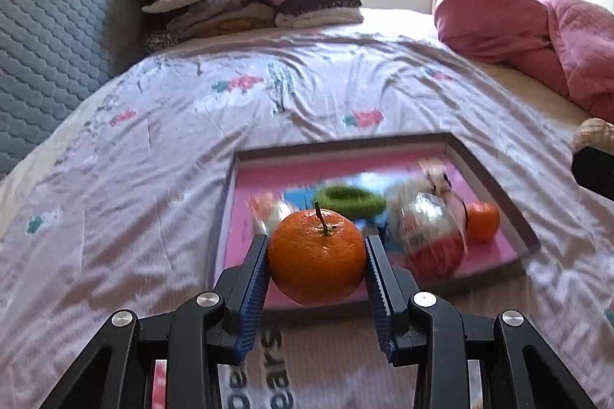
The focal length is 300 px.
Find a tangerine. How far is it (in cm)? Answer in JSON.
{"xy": [315, 254], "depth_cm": 9.8}
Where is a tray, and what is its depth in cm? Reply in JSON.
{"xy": [280, 168], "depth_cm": 38.4}
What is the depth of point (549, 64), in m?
0.607
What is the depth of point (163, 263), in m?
0.261
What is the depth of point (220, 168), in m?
0.385
